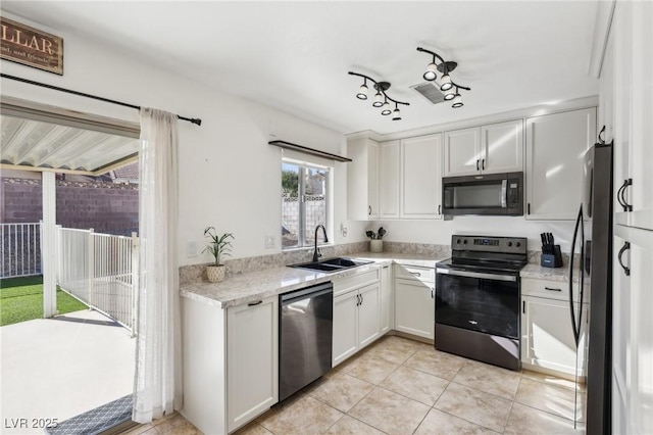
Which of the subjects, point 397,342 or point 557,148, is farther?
point 397,342

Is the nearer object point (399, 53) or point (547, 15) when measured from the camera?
point (547, 15)

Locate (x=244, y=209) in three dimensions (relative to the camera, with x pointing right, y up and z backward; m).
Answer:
(-0.72, 0.07, -2.73)

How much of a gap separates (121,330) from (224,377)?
3.63 feet

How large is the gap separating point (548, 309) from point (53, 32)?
401 cm

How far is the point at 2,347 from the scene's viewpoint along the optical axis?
1797 millimetres

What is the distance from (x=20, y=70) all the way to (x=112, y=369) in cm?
201

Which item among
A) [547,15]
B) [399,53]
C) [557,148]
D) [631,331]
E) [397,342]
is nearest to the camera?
[631,331]

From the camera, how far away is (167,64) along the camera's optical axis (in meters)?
2.12

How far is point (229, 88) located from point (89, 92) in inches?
38.2

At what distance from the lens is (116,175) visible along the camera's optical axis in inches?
82.0

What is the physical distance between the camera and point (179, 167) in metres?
2.25

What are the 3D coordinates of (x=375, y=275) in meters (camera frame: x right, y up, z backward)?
(0.53, -0.62, -3.31)

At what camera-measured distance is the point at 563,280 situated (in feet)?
8.61

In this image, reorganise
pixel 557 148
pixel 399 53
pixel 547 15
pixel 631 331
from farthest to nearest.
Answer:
pixel 557 148 → pixel 399 53 → pixel 547 15 → pixel 631 331

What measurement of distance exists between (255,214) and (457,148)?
2322 mm

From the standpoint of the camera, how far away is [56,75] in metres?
1.71

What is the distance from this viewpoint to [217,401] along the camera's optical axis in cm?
190

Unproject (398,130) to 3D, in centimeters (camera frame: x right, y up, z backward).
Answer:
(88, 106, -376)

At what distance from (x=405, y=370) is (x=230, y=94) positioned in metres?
2.89

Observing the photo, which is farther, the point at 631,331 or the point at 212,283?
the point at 212,283

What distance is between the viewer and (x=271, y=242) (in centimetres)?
296

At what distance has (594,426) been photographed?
1.40 metres
